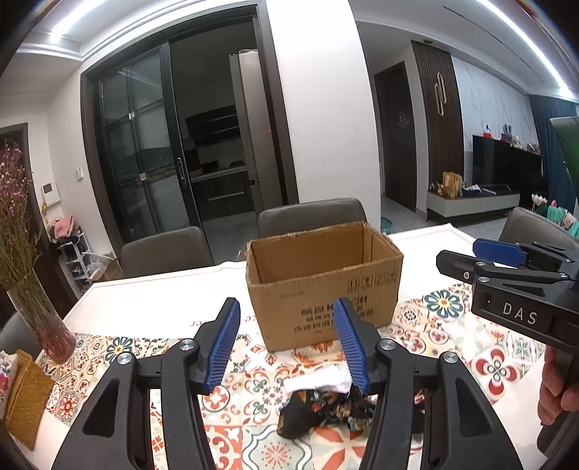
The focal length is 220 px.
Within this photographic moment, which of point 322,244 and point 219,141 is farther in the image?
point 219,141

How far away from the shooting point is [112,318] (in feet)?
1.520

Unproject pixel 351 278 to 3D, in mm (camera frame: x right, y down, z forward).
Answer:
(87, 44, 291)

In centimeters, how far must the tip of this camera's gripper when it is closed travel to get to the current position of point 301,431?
19.8

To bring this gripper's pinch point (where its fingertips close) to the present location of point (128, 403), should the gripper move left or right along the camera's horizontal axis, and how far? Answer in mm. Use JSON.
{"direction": "left", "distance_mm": 49}

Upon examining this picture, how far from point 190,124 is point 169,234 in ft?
10.079

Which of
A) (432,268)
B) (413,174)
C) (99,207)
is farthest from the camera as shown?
(413,174)

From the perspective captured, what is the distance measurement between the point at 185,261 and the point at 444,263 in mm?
719

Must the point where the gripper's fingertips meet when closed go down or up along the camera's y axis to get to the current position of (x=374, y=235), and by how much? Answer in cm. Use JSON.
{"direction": "up", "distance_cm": 5.3}

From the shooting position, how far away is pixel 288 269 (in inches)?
17.33

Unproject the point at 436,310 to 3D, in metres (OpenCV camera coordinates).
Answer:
(0.297, 0.128, 0.356)

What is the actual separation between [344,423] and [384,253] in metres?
0.276

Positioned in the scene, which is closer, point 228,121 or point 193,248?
point 193,248

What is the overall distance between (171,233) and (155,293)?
220mm

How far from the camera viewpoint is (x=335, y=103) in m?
1.164

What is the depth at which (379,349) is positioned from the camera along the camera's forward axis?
7.5cm

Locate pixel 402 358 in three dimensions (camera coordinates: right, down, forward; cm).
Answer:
(4.3, 4.2, 6.8)

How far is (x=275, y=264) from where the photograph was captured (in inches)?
16.99

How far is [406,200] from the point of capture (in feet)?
9.247

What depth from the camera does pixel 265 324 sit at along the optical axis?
31.3cm

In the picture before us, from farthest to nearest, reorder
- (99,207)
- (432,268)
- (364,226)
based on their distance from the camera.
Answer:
1. (99,207)
2. (432,268)
3. (364,226)

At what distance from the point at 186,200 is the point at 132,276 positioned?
890mm

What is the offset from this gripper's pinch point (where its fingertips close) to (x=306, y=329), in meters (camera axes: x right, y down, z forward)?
(0.030, 0.096, 0.198)

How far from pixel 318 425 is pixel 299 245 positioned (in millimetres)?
311

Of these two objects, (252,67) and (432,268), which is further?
(252,67)

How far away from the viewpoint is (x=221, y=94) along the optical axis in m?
2.690

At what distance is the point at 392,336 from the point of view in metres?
0.335
